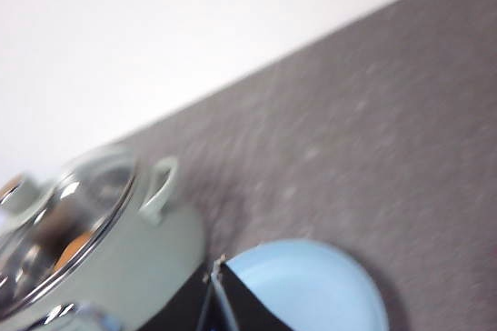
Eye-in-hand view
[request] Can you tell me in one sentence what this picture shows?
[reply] It's a blurry, tilted view of a pale green pot with a glass lid next to a light blue round dish on a grey surface.
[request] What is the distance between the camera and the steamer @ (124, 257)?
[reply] 361 millimeters
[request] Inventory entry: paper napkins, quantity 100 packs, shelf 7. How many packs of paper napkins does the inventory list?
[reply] 100 packs
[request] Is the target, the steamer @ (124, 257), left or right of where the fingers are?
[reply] left
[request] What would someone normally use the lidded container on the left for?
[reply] Cooking food
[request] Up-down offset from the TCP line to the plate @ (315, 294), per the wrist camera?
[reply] down 130 millimeters
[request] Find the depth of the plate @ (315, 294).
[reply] 343 millimeters
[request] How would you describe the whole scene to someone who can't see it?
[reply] A pale pot with a clear lid stands on the left of a mottled grey surface, with a round light blue dish near the bottom. Dark gripper parts poke in from the bottom edge, and the upper left is plain white. The view is tilted and rather blurry.
